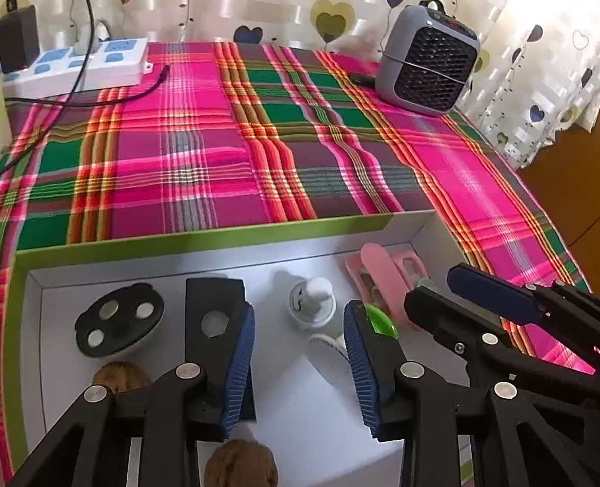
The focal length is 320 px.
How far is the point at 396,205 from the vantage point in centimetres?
23.8

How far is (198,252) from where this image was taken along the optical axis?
0.148 m

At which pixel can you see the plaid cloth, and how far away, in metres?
[206, 148], 0.218 metres

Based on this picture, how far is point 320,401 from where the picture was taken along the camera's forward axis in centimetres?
14.0

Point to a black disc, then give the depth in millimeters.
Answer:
[119,325], 116 millimeters

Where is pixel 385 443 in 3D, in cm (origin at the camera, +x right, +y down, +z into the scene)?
(4.4, 10.2, 13.4)

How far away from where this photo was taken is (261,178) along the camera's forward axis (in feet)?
0.711

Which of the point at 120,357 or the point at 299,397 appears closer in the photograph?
the point at 120,357

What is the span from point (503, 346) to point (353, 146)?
0.216 m

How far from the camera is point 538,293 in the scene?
0.420ft

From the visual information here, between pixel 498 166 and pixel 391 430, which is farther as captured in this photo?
pixel 498 166

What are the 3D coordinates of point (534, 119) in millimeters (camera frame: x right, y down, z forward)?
(644, -329, 638)

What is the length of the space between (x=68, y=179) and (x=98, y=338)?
12.6 cm

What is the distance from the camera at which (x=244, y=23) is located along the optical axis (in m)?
0.353

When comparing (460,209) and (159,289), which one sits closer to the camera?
(159,289)

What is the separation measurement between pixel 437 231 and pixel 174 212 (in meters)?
0.166

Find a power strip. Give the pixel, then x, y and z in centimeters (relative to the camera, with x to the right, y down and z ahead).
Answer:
(86,68), at (-20.2, -16.2, 21.3)

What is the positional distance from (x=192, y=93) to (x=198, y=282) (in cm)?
21.0

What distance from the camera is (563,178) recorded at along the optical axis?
0.719 m

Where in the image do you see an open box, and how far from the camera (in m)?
(206, 240), 0.142 m

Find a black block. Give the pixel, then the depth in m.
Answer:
(215,299), 0.134 m

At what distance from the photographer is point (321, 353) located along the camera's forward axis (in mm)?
155
